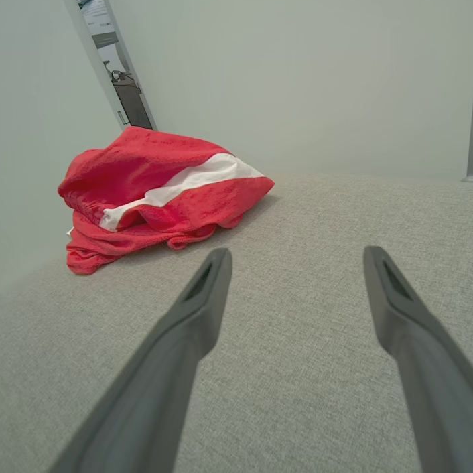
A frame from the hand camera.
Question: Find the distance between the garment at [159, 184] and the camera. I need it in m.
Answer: 0.371 m from the camera.

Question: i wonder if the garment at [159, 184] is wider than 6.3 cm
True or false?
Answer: true

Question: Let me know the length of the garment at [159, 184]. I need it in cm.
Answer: My estimate is 21.4 cm.

